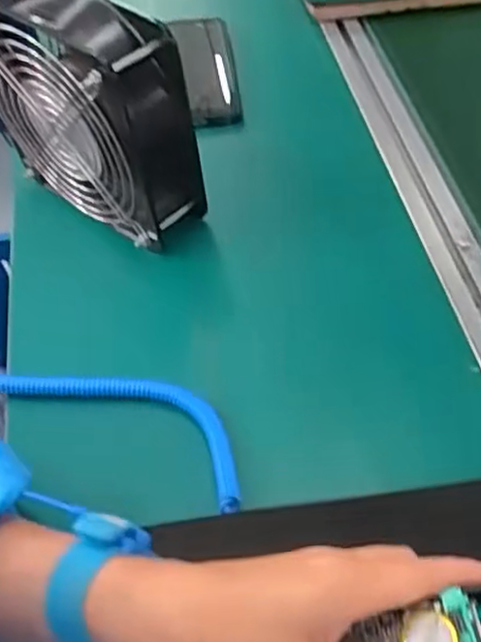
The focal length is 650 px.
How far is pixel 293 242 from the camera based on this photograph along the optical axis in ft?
1.970

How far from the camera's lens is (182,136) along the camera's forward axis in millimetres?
482

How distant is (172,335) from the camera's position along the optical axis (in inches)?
33.13

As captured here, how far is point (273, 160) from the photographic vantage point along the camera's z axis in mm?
589

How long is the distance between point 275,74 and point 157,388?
1.158ft

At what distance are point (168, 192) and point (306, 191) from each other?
0.130 m

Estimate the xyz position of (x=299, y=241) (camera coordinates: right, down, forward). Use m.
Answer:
(0.057, -0.070, 0.597)

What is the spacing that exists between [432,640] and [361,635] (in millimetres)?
33

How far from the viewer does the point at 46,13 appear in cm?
42.0

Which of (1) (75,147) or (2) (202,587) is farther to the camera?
(1) (75,147)

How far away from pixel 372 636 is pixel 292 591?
0.171 feet

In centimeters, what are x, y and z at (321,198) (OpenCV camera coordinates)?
(7.4, -10.6, 57.4)

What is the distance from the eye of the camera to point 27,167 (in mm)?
548

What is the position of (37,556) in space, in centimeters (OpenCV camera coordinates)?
(-8.6, 10.4, 29.5)

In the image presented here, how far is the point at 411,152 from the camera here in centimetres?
54.6

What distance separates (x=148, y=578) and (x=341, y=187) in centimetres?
38.6

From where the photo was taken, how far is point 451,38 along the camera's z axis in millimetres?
698

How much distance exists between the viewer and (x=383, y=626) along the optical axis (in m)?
0.275

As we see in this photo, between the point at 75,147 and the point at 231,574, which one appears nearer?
the point at 231,574

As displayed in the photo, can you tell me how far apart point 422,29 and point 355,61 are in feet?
0.316
